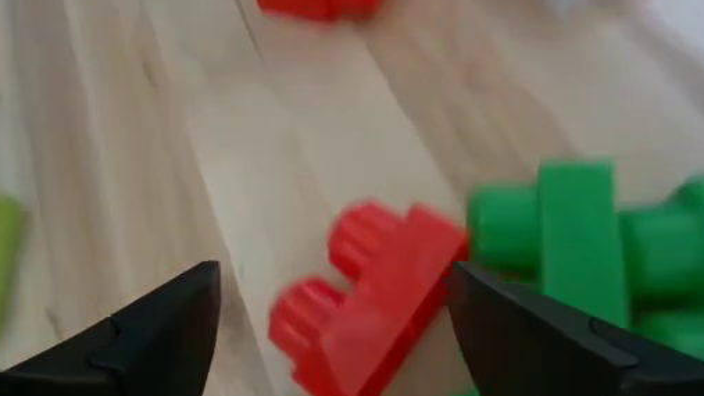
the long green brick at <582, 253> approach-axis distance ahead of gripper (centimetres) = 1.3
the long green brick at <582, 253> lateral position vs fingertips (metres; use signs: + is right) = 0.066
